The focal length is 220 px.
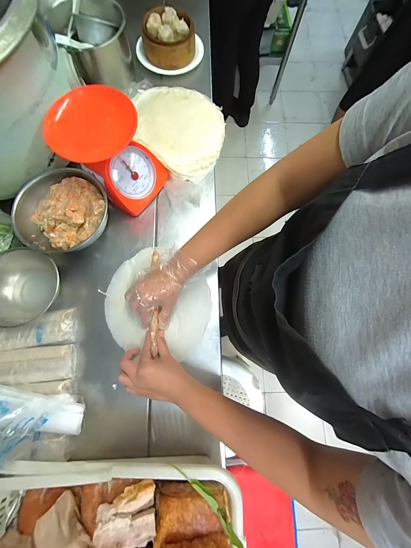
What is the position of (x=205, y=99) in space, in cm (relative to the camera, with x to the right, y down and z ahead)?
(0.1, -46.8, 58.6)

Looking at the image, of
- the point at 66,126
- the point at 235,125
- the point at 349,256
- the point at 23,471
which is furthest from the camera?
the point at 235,125

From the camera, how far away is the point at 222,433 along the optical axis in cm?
33.6

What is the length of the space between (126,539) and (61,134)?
2.054 feet

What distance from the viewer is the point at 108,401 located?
18.22 inches

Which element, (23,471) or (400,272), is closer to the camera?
(400,272)

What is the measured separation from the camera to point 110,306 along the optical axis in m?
0.47

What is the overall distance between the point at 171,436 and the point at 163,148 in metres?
0.62

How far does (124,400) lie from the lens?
470 mm

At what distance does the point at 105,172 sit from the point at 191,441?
22.36 inches

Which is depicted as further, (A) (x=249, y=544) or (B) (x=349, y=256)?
(A) (x=249, y=544)

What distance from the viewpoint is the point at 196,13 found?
0.80 metres

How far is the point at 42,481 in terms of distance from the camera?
30.3 centimetres

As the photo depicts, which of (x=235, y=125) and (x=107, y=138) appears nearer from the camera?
(x=107, y=138)

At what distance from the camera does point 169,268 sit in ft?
1.31

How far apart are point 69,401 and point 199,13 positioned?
4.149 ft

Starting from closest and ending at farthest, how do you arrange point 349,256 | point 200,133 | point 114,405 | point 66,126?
1. point 349,256
2. point 66,126
3. point 114,405
4. point 200,133

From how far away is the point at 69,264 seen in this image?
488 mm

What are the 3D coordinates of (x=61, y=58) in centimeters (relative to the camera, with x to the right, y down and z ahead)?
(-29.6, -44.5, 45.0)

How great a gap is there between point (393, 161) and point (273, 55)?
1.94 meters

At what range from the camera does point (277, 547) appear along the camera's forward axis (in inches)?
30.21

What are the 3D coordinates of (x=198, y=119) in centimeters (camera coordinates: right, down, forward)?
(-1.8, -39.9, 56.3)

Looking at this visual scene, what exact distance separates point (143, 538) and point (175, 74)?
3.196 feet
